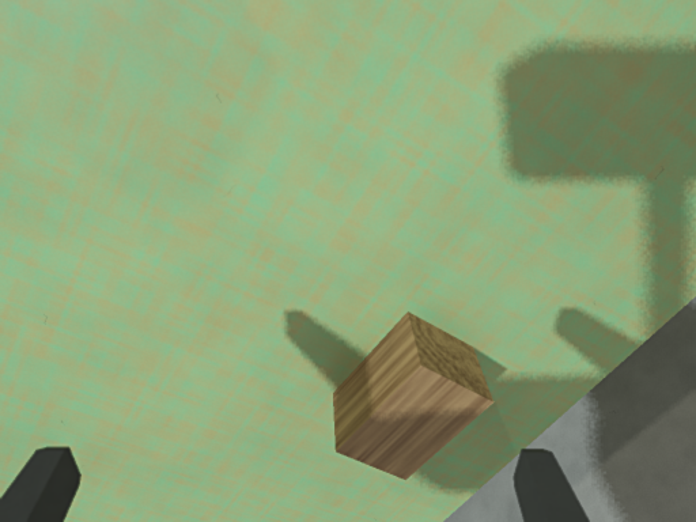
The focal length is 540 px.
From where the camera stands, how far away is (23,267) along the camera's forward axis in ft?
0.692

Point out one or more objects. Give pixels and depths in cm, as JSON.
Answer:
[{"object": "block", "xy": [408, 398], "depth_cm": 21.5}]

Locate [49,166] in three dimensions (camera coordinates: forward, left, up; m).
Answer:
(0.190, 0.104, 0.033)

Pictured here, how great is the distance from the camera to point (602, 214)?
0.214m

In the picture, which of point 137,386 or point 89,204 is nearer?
point 89,204

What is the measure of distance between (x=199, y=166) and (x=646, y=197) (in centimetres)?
16.9

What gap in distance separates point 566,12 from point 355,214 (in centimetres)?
9.6

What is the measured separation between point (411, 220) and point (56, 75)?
0.428 ft

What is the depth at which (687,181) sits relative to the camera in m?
0.208

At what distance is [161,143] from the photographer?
188 millimetres

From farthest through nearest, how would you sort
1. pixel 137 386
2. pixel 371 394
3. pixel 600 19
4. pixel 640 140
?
pixel 137 386
pixel 371 394
pixel 640 140
pixel 600 19

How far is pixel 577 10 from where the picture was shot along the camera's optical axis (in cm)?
17.3

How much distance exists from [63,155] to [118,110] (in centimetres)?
2.7

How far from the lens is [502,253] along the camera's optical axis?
221 mm

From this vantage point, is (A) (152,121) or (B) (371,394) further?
(B) (371,394)

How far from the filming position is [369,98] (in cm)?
18.4

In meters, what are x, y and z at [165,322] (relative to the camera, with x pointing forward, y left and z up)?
(0.229, 0.077, -0.026)

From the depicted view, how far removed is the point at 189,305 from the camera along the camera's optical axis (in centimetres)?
22.5
